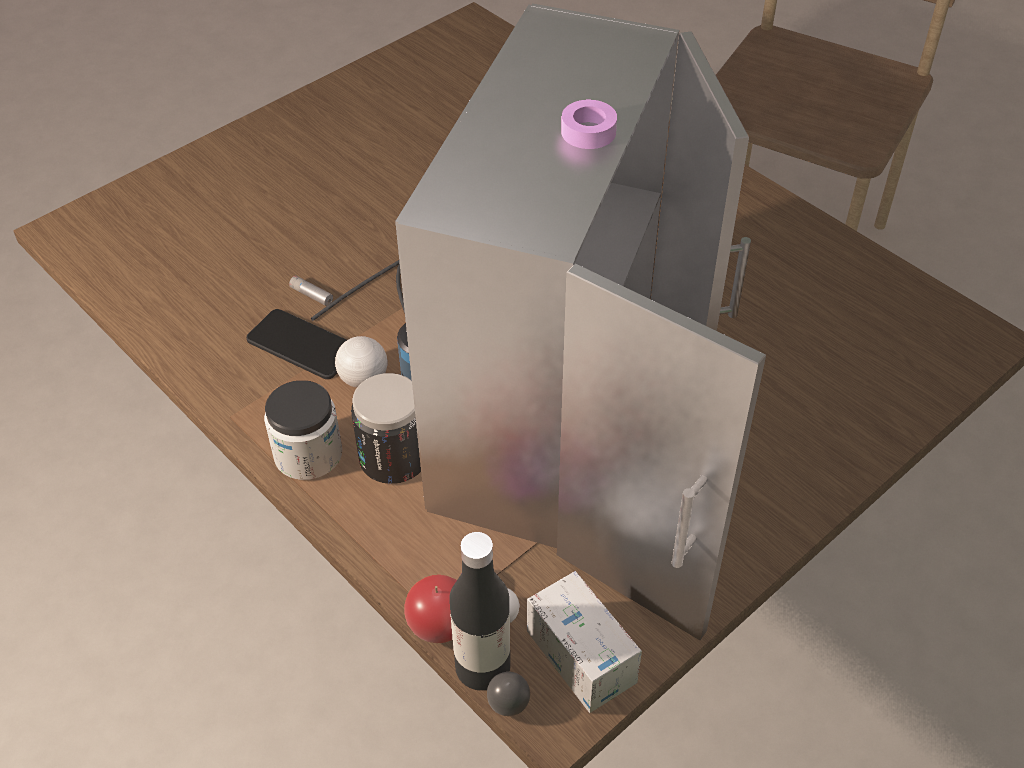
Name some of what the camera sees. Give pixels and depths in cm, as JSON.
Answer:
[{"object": "battery", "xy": [311, 290], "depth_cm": 170.0}]

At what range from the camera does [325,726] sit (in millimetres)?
2250

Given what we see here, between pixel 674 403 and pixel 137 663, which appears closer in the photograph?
pixel 674 403

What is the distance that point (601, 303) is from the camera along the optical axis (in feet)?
3.563

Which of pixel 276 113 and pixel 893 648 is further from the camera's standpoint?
pixel 893 648

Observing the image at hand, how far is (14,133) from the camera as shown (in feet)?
11.251

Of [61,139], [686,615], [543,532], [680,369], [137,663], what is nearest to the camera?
[680,369]

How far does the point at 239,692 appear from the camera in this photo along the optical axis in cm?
229.6

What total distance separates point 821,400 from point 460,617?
2.019ft

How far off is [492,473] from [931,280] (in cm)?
74.9

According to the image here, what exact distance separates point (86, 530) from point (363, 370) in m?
1.246

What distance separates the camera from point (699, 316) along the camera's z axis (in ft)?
4.689

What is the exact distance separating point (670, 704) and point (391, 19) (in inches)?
93.91

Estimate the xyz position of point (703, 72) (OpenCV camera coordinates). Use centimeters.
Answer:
(20.0, -32.5, 128.5)

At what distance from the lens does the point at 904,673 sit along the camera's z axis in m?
2.311

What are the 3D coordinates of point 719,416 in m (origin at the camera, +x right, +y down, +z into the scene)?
(0.183, 0.029, 1.085)

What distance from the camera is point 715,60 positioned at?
3636 mm

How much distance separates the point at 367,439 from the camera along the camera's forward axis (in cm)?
143.6
